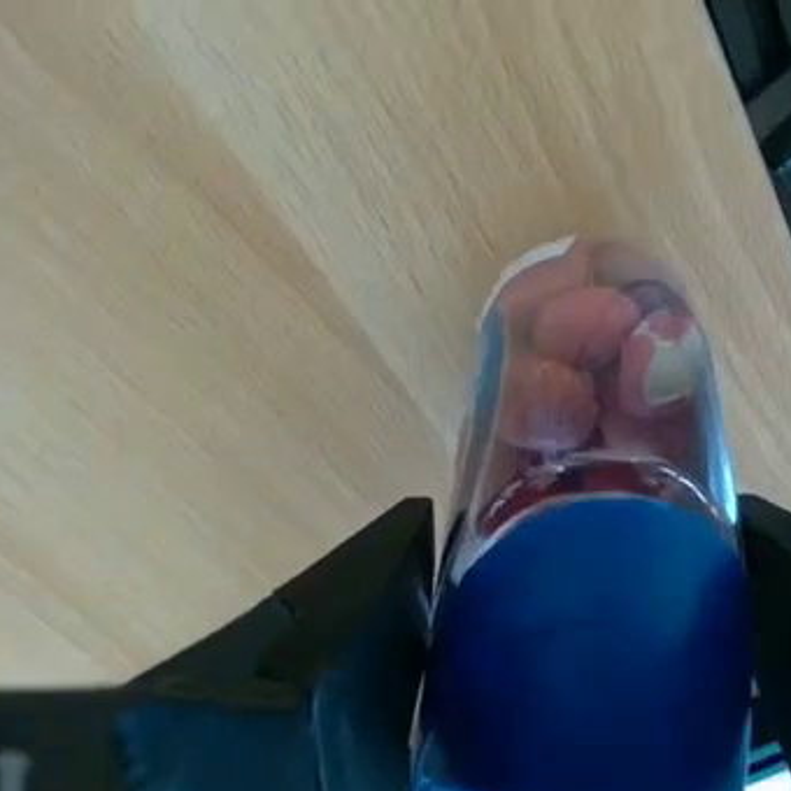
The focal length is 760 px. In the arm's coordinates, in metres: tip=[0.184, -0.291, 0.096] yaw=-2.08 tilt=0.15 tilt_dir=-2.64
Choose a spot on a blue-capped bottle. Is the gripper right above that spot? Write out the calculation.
Blue-capped bottle: at (589, 664)
Going straight down, the gripper lands at: (570, 546)
Error right in the picture ≈ -0.005 m, after correcting for the viewing angle (in raw pixels, the point is right of the landing spot)
Error up in the picture ≈ 0.006 m, after correcting for the viewing angle (in raw pixels, the point is below the landing spot)
Picture right, in the arm's axes = (cos(yaw), sin(yaw)) = (cos(-2.08), sin(-2.08)) = (-0.487, -0.873)
Picture up, in the arm's axes = (-sin(yaw), cos(yaw)) = (0.873, -0.487)
Move = error right × picture right + error up × picture up = -0.005 × (-0.487, -0.873) + 0.006 × (0.873, -0.487) = (0.008, 0.001) m
Target = tip + move = (0.184, -0.291) + (0.008, 0.001) = (0.192, -0.290) m
Length of the move = √(0.008² + 0.001²) = 0.008 m
Lined up (within 0.02 m)? 0.008 < 0.02, so yes
